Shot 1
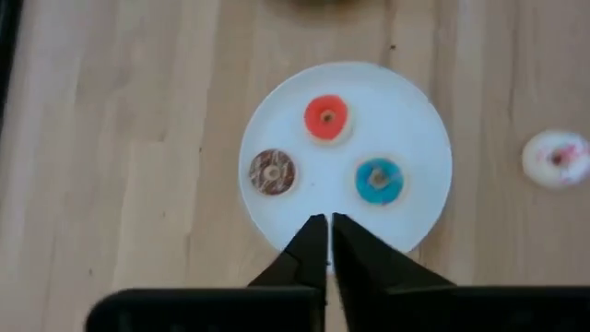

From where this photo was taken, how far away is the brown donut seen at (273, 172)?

Approximately 297 mm.

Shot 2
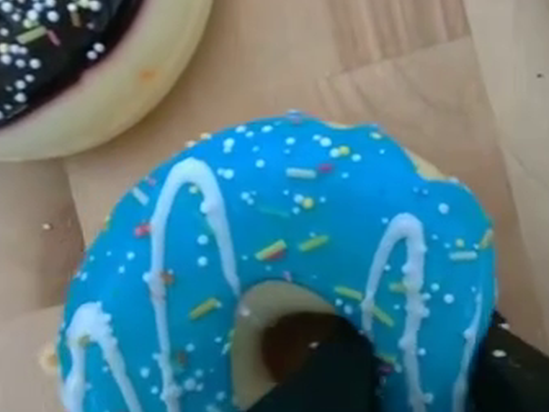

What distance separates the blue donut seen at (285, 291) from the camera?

Looks like 82 mm.

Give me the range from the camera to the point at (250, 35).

106 mm, roughly.

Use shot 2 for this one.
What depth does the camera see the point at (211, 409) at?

The depth is 82 mm.

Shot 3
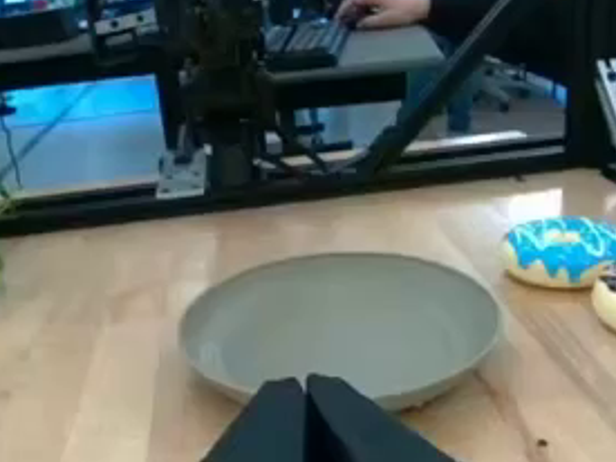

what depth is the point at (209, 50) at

The camera is 549 mm from the point at (209, 50).

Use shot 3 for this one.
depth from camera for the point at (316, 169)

The camera is 808 mm from the point at (316, 169).

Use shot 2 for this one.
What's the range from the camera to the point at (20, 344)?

Depth: 119 mm.

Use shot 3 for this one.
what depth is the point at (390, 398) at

386 mm.

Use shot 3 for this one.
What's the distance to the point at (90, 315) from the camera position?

About 553 mm from the camera.

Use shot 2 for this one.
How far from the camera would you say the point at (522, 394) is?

Its depth is about 61 mm.

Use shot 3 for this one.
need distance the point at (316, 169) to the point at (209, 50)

Close to 281 mm.

